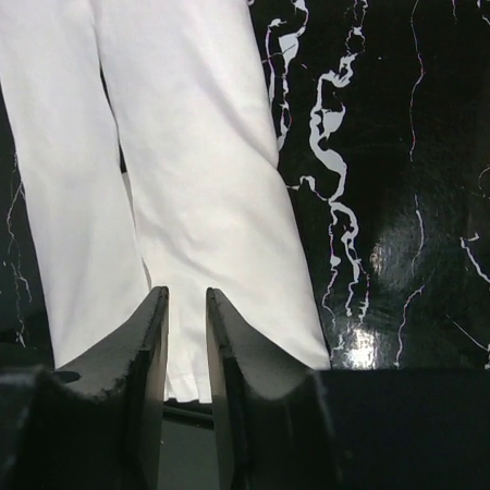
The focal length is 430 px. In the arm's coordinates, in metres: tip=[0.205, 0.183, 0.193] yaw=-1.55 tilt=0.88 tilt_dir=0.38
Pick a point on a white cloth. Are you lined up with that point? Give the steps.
White cloth: pixel (170, 39)
Where the gripper would land if lowered straight down: (284, 255)
Gap right in the image ≈ -0.084 m
Gap up in the image ≈ 0.164 m
Image right, in the arm's axes = (cos(yaw), sin(yaw)) = (cos(-1.55), sin(-1.55)) = (0.021, -1.000)
Image up, in the arm's axes = (-sin(yaw), cos(yaw)) = (1.000, 0.021)
Move = gap right × image right + gap up × image up = -0.084 × (0.021, -1.000) + 0.164 × (1.000, 0.021) = (0.162, 0.087) m
Goal = tip + move = (0.205, 0.183) + (0.162, 0.087) = (0.367, 0.270) m
Distance to move = √(0.162² + 0.087²) = 0.184 m
Lined up (within 0.02 m)? 0.184 ≥ 0.02, so no
